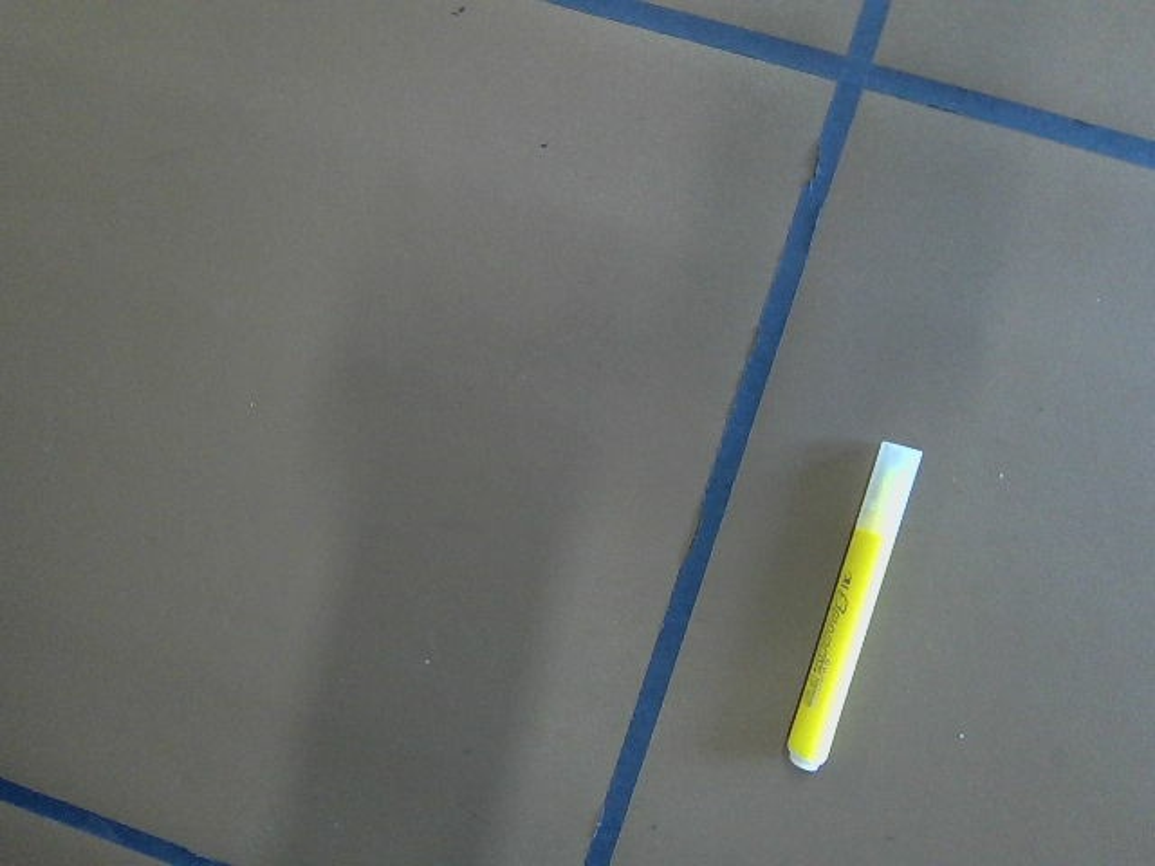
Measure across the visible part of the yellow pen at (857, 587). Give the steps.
True size: about 13.1 cm
Opposite edges: (802, 767), (901, 446)
Size in pixels = sqrt((901 - 802)^2 + (767 - 446)^2) = 336 px
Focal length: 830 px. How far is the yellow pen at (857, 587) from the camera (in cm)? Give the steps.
Distance from the camera = focal length * true size / size in pixels = 830 * 13.1 / 336 = 32.4 cm
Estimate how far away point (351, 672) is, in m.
0.353
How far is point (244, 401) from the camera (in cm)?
35.3
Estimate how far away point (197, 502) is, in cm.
35.7
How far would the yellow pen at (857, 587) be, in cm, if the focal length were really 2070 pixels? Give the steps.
Distance from the camera = focal length * true size / size in pixels = 2070 * 13.1 / 336 = 80.7 cm
